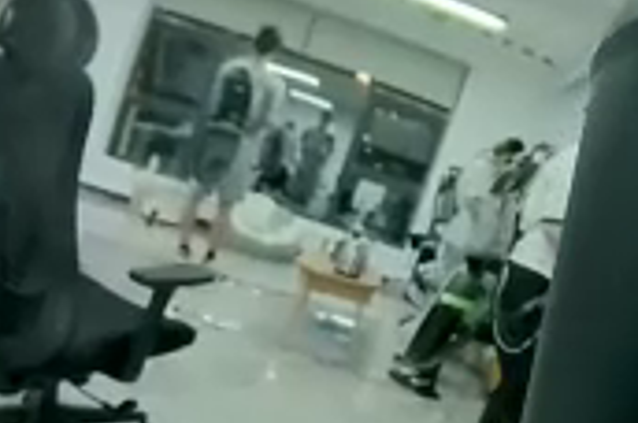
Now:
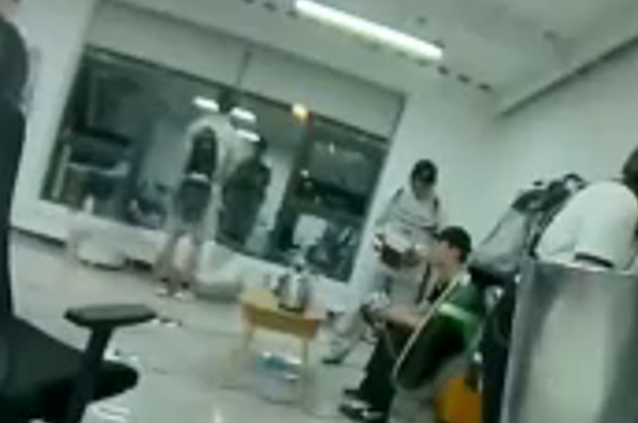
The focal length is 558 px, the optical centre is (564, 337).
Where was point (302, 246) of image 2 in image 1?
[361, 211]
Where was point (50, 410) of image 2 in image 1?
[110, 362]
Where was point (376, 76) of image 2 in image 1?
[440, 46]
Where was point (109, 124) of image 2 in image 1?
[175, 85]
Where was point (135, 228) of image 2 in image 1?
[198, 187]
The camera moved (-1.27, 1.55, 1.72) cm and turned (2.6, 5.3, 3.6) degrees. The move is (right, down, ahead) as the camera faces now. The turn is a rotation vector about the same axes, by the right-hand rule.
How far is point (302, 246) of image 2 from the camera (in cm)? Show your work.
In image 1: (361, 211)
Lens distortion: too large to triangulate
Depth by eye ≈ 437.3 cm
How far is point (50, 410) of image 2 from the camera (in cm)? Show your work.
In image 1: (110, 362)
Lens distortion: too large to triangulate
Depth by eye ≈ 92.3 cm
